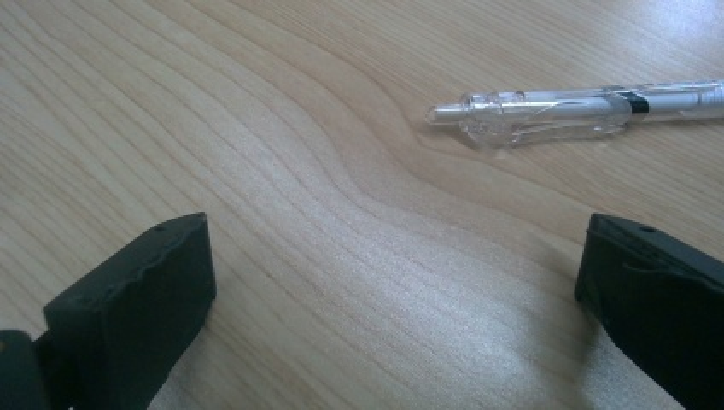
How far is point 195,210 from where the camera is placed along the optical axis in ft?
0.349

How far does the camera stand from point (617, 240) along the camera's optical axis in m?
0.072

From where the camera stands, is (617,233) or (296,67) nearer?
(617,233)

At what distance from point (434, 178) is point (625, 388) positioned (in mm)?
69

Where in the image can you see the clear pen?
[583, 111]

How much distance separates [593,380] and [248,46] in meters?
0.147

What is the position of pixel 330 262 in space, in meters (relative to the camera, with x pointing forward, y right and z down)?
(0.099, -0.008, 0.015)

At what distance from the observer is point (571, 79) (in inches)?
5.04

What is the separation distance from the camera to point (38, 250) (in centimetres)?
10.1

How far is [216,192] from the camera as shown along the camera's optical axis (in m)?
0.109

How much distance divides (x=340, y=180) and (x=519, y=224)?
2.08 inches

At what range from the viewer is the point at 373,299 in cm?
9.5

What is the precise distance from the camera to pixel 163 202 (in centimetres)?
10.7

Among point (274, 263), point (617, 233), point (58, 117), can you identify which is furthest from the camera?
point (58, 117)

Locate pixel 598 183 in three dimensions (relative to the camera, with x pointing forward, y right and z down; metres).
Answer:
(0.110, 0.071, -0.007)

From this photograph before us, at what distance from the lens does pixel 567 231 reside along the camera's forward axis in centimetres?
10.3

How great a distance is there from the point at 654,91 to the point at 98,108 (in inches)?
6.99

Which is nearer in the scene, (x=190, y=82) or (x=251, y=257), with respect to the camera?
(x=251, y=257)
